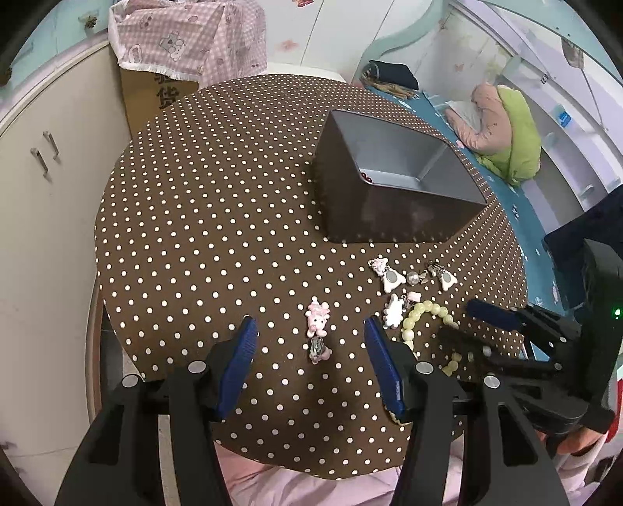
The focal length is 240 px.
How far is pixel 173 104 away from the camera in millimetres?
239

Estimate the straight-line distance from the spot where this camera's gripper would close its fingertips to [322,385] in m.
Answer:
0.05

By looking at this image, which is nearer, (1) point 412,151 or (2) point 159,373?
(2) point 159,373

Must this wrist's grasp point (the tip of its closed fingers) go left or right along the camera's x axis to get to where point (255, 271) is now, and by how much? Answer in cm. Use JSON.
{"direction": "left", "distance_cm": 4.0}

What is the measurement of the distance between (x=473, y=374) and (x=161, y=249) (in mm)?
287

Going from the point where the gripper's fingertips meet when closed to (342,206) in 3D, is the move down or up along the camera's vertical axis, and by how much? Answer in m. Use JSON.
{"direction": "up", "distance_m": 0.072}

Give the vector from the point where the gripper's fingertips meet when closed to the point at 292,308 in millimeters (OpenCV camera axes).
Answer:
(-13, -3, 31)

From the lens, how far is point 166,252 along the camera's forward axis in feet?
0.51

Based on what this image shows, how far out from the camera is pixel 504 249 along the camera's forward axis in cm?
27.2

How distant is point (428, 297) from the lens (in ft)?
0.64

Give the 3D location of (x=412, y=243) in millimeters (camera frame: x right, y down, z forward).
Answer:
(97, -18, 220)

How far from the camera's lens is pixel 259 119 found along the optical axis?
25.5 centimetres

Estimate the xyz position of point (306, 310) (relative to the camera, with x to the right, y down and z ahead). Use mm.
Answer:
(-4, 33, 163)

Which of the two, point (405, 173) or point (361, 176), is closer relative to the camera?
point (361, 176)

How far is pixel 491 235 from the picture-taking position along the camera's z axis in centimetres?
27.6

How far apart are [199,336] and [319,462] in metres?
0.11

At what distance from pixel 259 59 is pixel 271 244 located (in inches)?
53.33

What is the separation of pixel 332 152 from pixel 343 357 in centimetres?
15.1

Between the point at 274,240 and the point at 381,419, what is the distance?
0.15 m

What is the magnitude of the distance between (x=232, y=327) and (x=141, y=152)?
0.690ft

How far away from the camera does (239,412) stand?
0.398ft

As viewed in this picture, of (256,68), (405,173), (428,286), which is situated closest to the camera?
(428,286)

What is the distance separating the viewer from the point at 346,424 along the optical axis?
13.2 centimetres

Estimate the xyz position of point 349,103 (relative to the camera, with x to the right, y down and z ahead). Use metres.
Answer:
(0.063, -0.265, 0.338)

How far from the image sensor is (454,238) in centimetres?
24.4

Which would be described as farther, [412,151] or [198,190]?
[412,151]

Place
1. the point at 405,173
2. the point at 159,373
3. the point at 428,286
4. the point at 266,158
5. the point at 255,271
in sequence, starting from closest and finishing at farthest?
the point at 159,373, the point at 255,271, the point at 428,286, the point at 266,158, the point at 405,173
